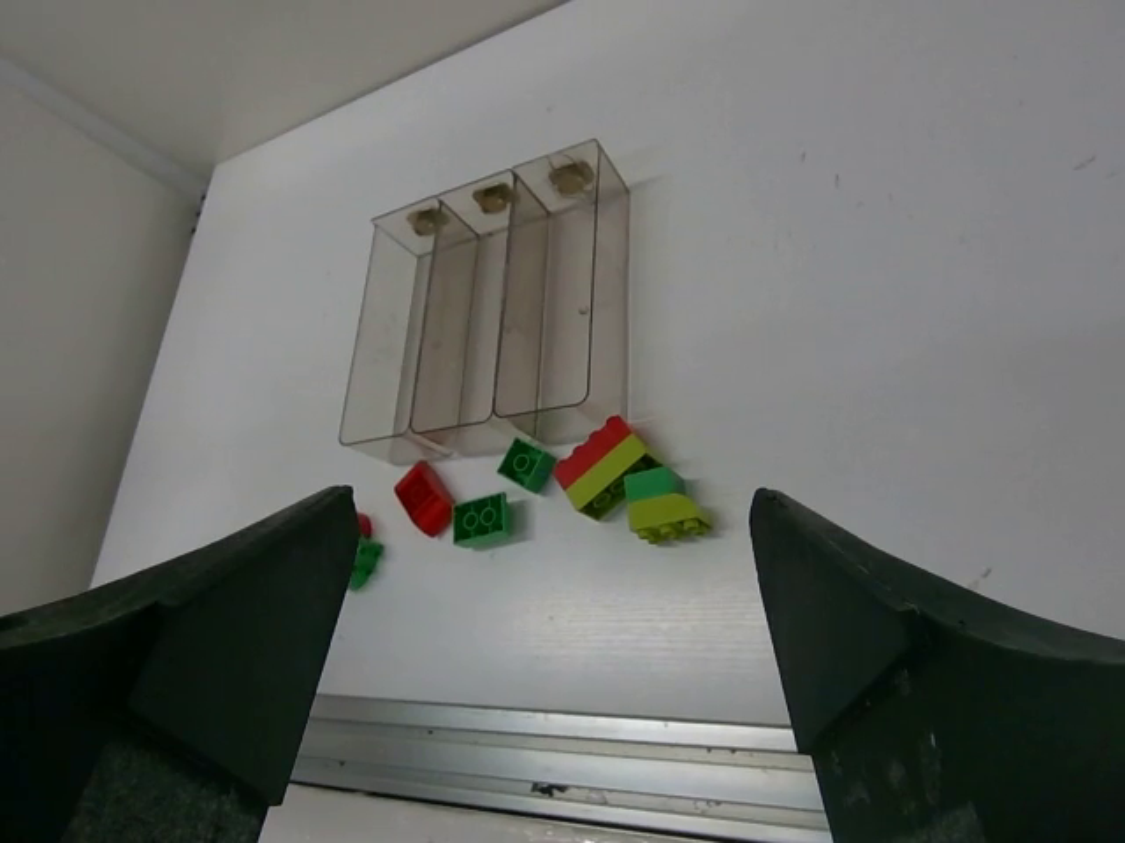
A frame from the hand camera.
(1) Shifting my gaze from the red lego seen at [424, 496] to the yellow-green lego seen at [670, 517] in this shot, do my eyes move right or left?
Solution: Right
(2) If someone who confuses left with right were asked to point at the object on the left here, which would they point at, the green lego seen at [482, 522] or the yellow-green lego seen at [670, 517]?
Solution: The yellow-green lego
